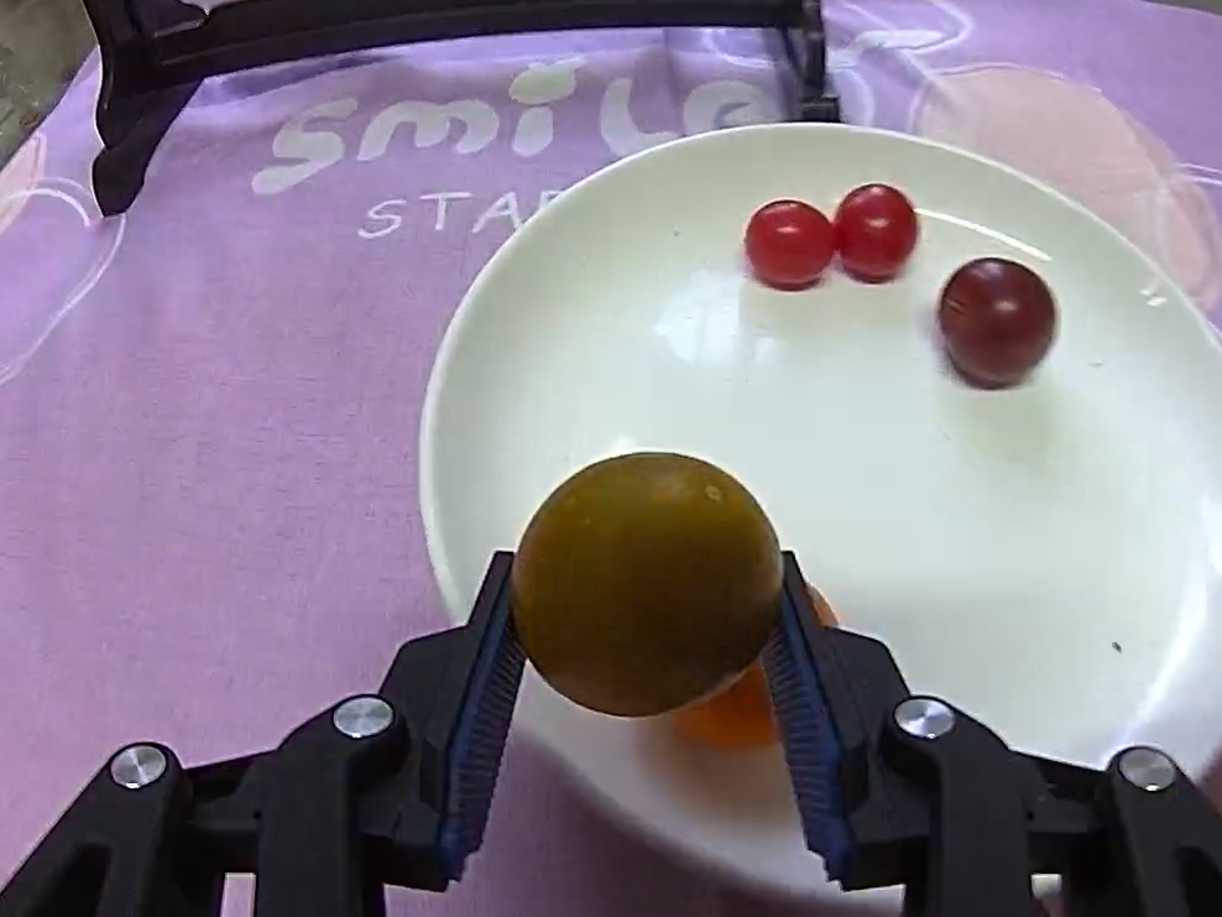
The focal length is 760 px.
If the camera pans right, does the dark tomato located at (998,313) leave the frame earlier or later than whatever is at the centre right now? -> Later.
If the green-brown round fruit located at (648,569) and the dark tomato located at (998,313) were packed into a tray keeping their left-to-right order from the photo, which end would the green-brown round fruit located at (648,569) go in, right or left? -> Left.
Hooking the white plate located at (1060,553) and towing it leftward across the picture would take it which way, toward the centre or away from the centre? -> Toward the centre.
